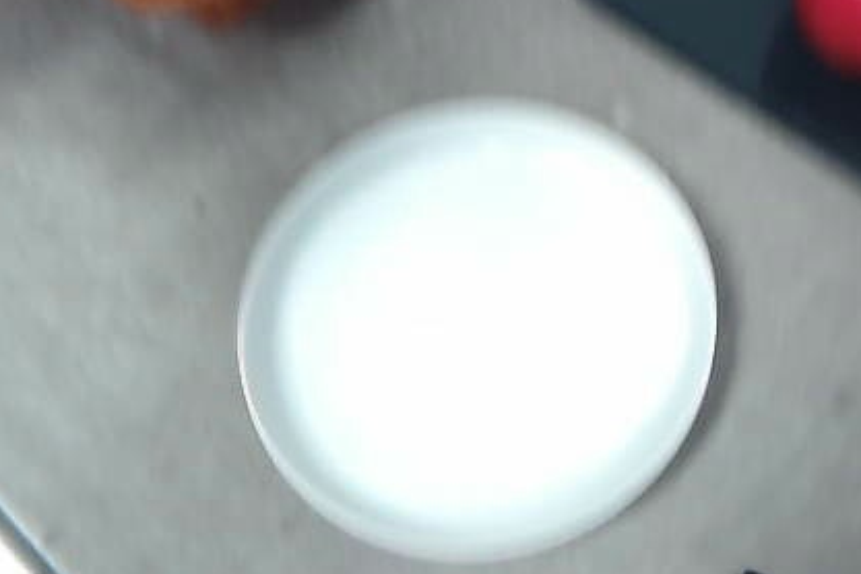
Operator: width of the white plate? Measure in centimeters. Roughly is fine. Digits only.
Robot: 19
